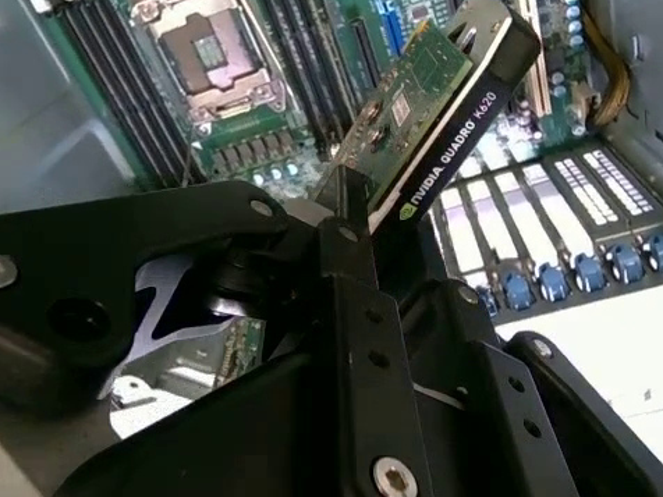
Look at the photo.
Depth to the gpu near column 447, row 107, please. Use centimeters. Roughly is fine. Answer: About 13 centimeters.
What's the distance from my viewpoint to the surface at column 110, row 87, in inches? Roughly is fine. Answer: 14 inches, roughly.
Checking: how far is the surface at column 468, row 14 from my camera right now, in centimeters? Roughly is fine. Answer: The surface at column 468, row 14 sits about 14 centimeters away.
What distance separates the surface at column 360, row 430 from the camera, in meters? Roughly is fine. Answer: 0.07 meters.
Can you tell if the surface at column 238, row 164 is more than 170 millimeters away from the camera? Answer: Yes
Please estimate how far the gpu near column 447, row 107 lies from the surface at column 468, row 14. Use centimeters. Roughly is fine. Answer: 3 centimeters
